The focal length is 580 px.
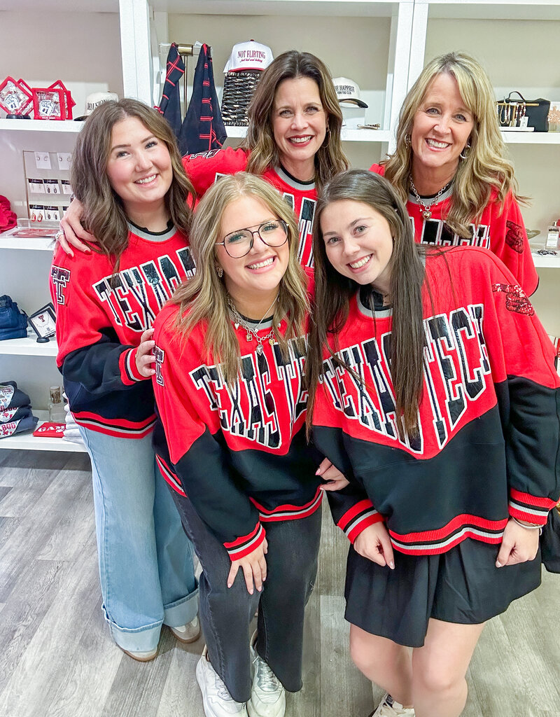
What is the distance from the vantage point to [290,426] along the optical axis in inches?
56.1

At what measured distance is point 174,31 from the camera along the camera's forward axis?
261 cm

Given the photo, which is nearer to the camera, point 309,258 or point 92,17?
point 309,258

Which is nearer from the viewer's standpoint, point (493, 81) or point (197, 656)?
point (197, 656)

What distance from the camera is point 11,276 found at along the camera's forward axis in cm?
308

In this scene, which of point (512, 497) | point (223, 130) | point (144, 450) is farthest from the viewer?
point (223, 130)

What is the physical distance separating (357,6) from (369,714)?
2.50 m

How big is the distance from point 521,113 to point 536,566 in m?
1.86

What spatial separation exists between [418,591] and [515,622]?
93 cm

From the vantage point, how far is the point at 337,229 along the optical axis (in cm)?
123

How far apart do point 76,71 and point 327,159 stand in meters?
1.66

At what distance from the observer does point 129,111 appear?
58.2 inches

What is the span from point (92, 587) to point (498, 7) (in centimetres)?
274

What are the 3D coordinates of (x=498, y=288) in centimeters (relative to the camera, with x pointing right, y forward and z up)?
(46, 123, 15)

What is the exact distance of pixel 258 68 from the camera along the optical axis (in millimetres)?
2320

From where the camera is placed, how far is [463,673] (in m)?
1.34

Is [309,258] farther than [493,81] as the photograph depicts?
No

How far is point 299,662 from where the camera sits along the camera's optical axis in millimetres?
1645

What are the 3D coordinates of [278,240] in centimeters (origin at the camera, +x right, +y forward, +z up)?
(0, 132, 27)

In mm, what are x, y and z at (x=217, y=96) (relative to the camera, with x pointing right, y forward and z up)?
(-271, 2510, 1130)

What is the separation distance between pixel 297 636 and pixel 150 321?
0.95 meters

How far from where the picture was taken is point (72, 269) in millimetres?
1501

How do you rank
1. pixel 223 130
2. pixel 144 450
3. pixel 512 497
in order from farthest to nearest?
pixel 223 130 > pixel 144 450 > pixel 512 497
